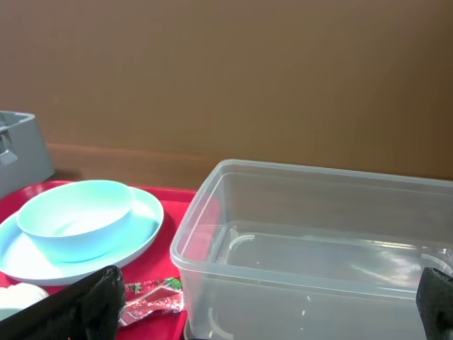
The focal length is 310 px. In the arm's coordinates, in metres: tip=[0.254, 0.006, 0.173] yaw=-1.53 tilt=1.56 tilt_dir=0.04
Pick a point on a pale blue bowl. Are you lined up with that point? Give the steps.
Pale blue bowl: at (73, 220)
Spot straight below the gripper: below the image
Gap right in the image ≈ -0.249 m
Gap up in the image ≈ 0.259 m
Image right, in the arm's axes = (cos(yaw), sin(yaw)) = (cos(-1.53), sin(-1.53)) = (0.041, -0.999)
Image up, in the arm's axes = (-sin(yaw), cos(yaw)) = (0.999, 0.041)
Move = gap right · image right + gap up · image up = -0.249 · (0.041, -0.999) + 0.259 · (0.999, 0.041) = (0.249, 0.259) m
Target = tip + move = (0.254, 0.006) + (0.249, 0.259) = (0.503, 0.265) m
Distance to move = √(0.249² + 0.259²) = 0.359 m
Lined up (within 0.02 m)? 0.359 ≥ 0.02, so no
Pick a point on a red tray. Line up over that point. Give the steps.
Red tray: at (153, 267)
Spot straight below the gripper: below the image
Gap right in the image ≈ -0.118 m
Gap up in the image ≈ 0.188 m
Image right, in the arm's axes = (cos(yaw), sin(yaw)) = (cos(-1.53), sin(-1.53)) = (0.041, -0.999)
Image up, in the arm's axes = (-sin(yaw), cos(yaw)) = (0.999, 0.041)
Move = gap right · image right + gap up · image up = -0.118 · (0.041, -0.999) + 0.188 · (0.999, 0.041) = (0.183, 0.126) m
Target = tip + move = (0.254, 0.006) + (0.183, 0.126) = (0.437, 0.132) m
Distance to move = √(0.183² + 0.126²) = 0.222 m
Lined up to begin with (within 0.02 m)? 0.222 ≥ 0.02, so no
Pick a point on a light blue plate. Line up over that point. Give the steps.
Light blue plate: at (16, 258)
Spot straight below the gripper: below the image
Gap right in the image ≈ -0.266 m
Gap up in the image ≈ 0.185 m
Image right, in the arm's axes = (cos(yaw), sin(yaw)) = (cos(-1.53), sin(-1.53)) = (0.041, -0.999)
Image up, in the arm's axes = (-sin(yaw), cos(yaw)) = (0.999, 0.041)
Move = gap right · image right + gap up · image up = -0.266 · (0.041, -0.999) + 0.185 · (0.999, 0.041) = (0.174, 0.273) m
Target = tip + move = (0.254, 0.006) + (0.174, 0.273) = (0.428, 0.279) m
Distance to move = √(0.174² + 0.273²) = 0.324 m
Lined up to begin with (within 0.02 m)? 0.324 ≥ 0.02, so no
